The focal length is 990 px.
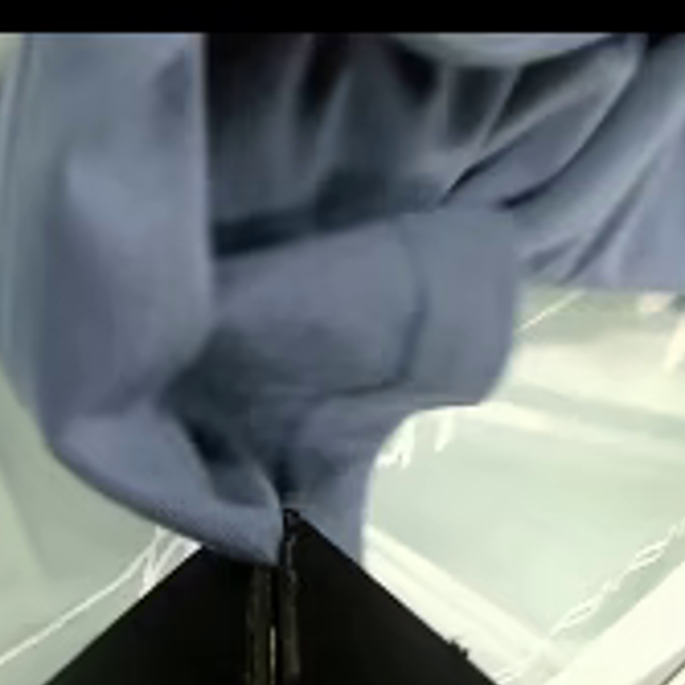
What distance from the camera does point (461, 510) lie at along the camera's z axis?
257 mm

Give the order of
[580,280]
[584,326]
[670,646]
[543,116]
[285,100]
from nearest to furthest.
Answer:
1. [285,100]
2. [543,116]
3. [580,280]
4. [584,326]
5. [670,646]

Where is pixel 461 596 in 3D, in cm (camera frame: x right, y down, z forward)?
(3.3, 7.0, 27.0)

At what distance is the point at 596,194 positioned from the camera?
20.4 cm

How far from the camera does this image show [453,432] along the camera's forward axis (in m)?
0.24

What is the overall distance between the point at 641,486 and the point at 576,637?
0.178ft

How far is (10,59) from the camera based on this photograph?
0.467 ft

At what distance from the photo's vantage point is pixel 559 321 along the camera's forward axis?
258 mm

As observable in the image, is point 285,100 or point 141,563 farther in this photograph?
point 141,563

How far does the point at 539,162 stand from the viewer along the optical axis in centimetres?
19.3

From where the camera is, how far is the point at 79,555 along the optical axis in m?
0.18

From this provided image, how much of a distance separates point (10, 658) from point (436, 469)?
112 mm

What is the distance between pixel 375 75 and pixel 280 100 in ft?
0.05

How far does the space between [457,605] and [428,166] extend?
144mm

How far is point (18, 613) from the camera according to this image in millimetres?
175

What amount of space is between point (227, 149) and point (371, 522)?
0.360 feet

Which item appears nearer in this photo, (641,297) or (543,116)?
(543,116)

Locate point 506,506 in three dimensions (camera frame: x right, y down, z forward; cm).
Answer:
(4.5, 4.5, 27.0)

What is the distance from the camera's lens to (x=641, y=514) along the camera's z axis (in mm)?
323

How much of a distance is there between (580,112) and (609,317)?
0.10m

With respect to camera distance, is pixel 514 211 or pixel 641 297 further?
pixel 641 297

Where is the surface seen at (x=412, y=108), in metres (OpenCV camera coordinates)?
(0.011, -0.038, 0.164)

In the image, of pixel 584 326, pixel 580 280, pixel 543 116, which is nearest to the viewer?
pixel 543 116
